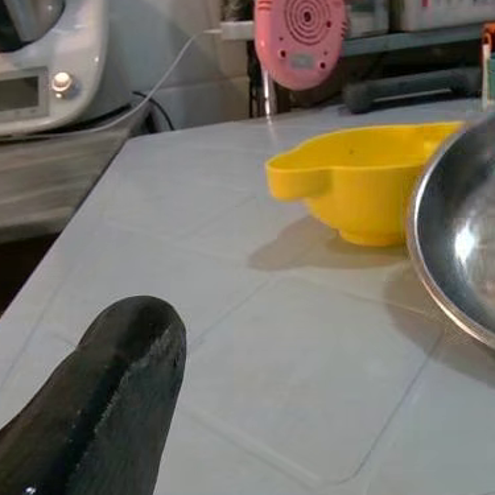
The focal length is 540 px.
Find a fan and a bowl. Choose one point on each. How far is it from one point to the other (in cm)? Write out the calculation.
Fan: pixel (298, 19), depth ≈ 71.0 cm
Bowl: pixel (354, 176), depth ≈ 29.0 cm
Difference across the image ≈ 31.0 cm
Depth difference = 71.0 - 29.0 = 42.0 cm
Distance = √(difference across the image² + depth difference²) = √(31.0² + 42.0²) = 52.2 cm
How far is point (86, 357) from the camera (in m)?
0.076
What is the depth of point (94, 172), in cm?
61.2
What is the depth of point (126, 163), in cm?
64.2
